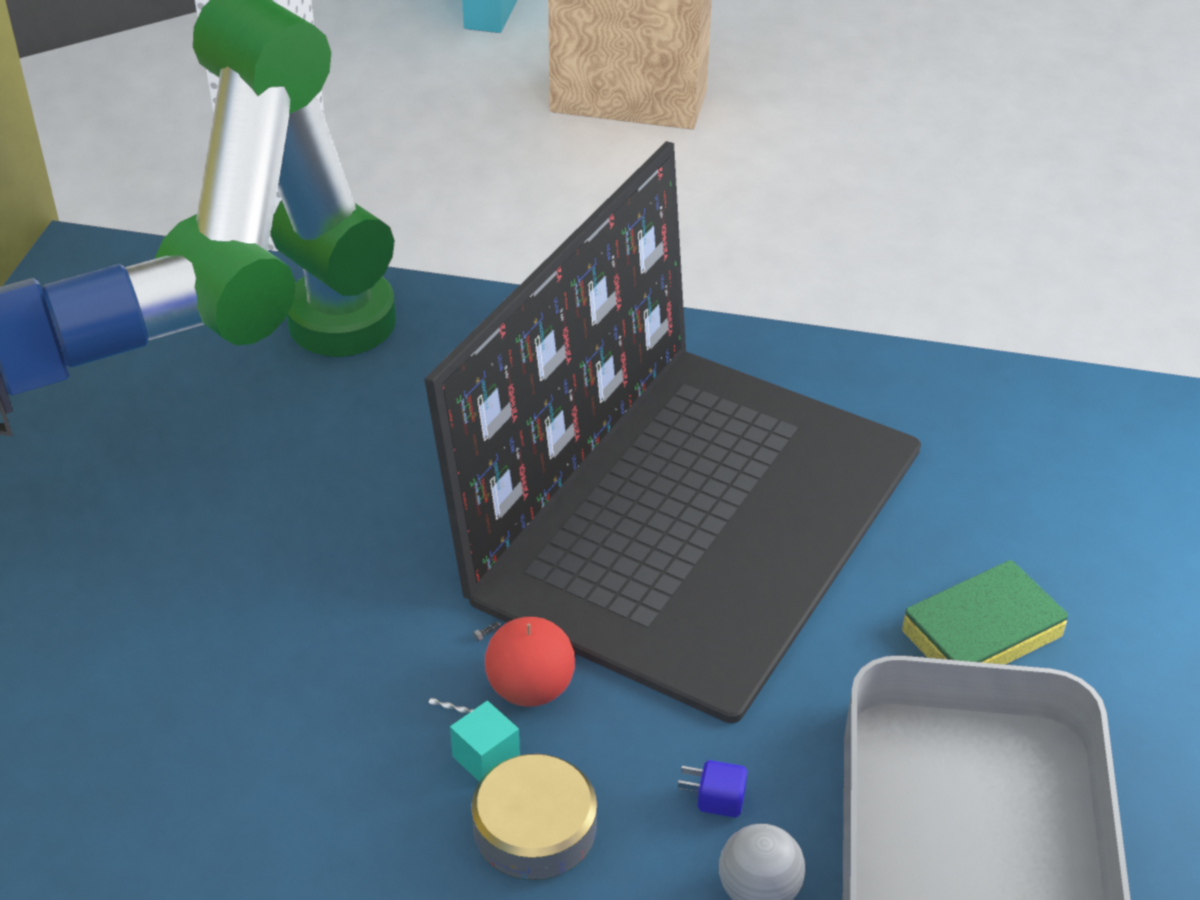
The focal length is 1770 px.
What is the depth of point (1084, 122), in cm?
308.6
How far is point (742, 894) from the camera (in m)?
1.151
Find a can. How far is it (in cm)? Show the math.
Location: (534, 816)
Edge pixels: (534, 754), (534, 879)
Size in the image = 879 - 754 = 125 px
Real size ≈ 8.7 cm
Depth = focal length · real size / size in the image = 1770 · 8.7 / 125 = 123.2 cm
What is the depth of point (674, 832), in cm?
122.6
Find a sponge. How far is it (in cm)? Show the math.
Location: (986, 618)
Edge pixels: (922, 651), (1046, 593)
Size in the image = √((1046 - 922)² + (651 - 593)²) = 137 px
Real size ≈ 11.0 cm
Depth = focal length · real size / size in the image = 1770 · 11.0 / 137 = 142.1 cm
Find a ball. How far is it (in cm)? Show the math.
Location: (761, 864)
Edge pixels: (719, 862), (804, 862)
Size in the image = 804 - 719 = 85 px
Real size ≈ 5.5 cm
Depth = focal length · real size / size in the image = 1770 · 5.5 / 85 = 114.5 cm
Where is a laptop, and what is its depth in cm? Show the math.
Location: (646, 468)
Edge pixels: (502, 303), (809, 615)
Size in the image = √((809 - 502)² + (615 - 303)²) = 438 px
Real size ≈ 33.7 cm
Depth = focal length · real size / size in the image = 1770 · 33.7 / 438 = 136.2 cm
